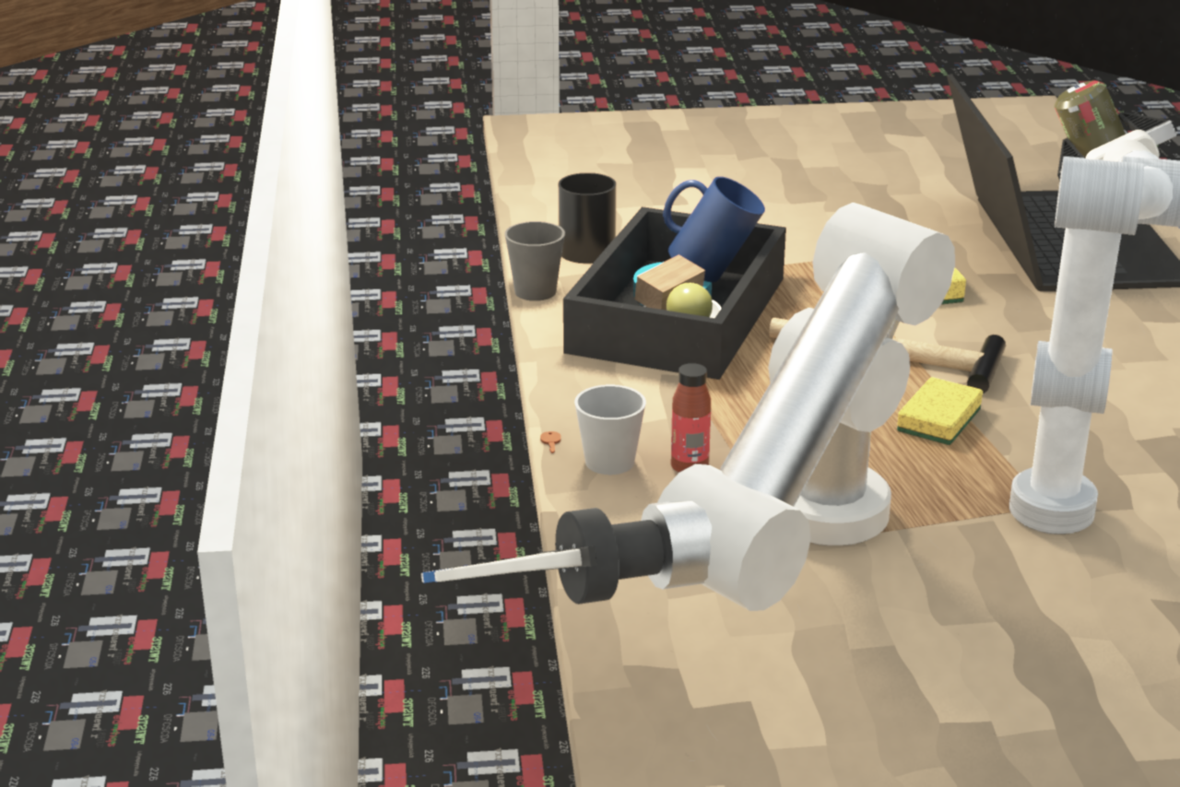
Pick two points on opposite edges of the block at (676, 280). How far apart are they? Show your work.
Actual size ≈ 9.0 cm
Endpoints: (637, 300), (701, 268)
Size in the image = √((701 - 637)² + (300 - 268)²) = 72 px
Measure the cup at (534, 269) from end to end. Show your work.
Actual size ≈ 10.8 cm
Endpoints: (534, 221), (534, 300)
Size in the image = 300 - 221 = 79 px
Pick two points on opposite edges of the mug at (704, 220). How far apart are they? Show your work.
Actual size ≈ 12.2 cm
Endpoints: (681, 255), (732, 180)
Size in the image = √((732 - 681)² + (255 - 180)²) = 91 px
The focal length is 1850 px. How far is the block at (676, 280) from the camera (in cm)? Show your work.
Distance from the camera = focal length × actual size / size in the image = 1850 × 9.0 / 72 = 231.2 cm
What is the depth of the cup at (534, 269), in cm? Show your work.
Distance from the camera = focal length × actual size / size in the image = 1850 × 10.8 / 79 = 252.9 cm
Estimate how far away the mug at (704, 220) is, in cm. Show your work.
Distance from the camera = focal length × actual size / size in the image = 1850 × 12.2 / 91 = 248.0 cm
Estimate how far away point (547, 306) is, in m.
2.38
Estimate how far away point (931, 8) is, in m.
5.45
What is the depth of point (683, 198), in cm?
269.6
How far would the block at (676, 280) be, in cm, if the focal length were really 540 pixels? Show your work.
Distance from the camera = focal length × actual size / size in the image = 540 × 9.0 / 72 = 67.5 cm
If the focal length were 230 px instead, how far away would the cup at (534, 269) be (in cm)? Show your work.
Distance from the camera = focal length × actual size / size in the image = 230 × 10.8 / 79 = 31.4 cm
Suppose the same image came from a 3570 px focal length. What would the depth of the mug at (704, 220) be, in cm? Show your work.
Distance from the camera = focal length × actual size / size in the image = 3570 × 12.2 / 91 = 478.6 cm
